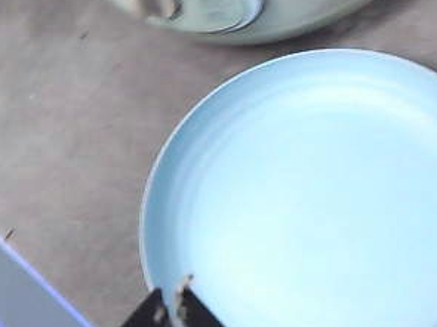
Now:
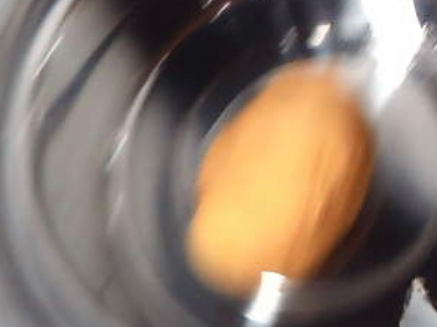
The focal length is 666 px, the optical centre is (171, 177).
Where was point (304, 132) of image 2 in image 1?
out of view
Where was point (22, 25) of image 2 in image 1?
out of view
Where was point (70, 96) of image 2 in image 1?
out of view
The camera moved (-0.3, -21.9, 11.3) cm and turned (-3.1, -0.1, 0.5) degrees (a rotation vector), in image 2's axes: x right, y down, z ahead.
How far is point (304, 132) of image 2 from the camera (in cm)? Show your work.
Same point in image 1: out of view, so can't triangulate
Depth ≈ 25.2 cm
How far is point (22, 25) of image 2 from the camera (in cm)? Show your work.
Same point in image 1: out of view, so can't triangulate
Depth ≈ 28.4 cm
